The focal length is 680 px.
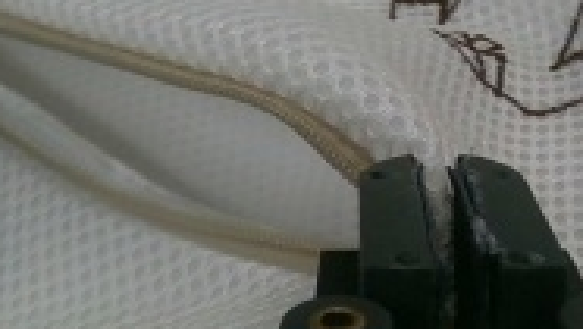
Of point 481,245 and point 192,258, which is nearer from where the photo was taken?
point 481,245

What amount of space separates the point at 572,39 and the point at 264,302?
3.67 inches

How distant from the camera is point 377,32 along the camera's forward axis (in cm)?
16.6

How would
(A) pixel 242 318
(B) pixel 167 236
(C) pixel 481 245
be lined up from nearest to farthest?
(C) pixel 481 245 → (A) pixel 242 318 → (B) pixel 167 236

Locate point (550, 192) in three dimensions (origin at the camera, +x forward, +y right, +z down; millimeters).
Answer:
(126, 50, 5)

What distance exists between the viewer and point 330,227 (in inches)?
4.88

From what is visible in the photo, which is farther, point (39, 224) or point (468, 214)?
point (39, 224)

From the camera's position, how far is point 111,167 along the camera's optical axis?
15.6 cm

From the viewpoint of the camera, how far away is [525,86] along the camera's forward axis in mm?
149

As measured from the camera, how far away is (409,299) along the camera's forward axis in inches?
2.98

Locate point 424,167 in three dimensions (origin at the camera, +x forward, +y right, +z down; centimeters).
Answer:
(10.6, 2.1, 0.1)

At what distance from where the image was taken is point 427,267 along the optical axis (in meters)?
0.075

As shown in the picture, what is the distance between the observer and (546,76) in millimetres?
149

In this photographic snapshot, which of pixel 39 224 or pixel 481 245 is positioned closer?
pixel 481 245

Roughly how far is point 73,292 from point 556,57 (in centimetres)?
11.5

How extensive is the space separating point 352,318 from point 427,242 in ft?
0.048

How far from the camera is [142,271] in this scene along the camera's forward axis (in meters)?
0.136

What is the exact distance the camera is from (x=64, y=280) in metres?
0.141

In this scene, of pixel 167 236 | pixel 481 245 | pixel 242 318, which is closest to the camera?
pixel 481 245

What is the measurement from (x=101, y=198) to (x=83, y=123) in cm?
2.6

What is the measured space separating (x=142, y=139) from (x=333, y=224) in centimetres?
5.3

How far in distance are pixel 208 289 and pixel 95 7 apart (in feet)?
0.227

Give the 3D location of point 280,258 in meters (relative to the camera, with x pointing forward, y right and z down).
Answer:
(0.125, -0.002, 0.017)
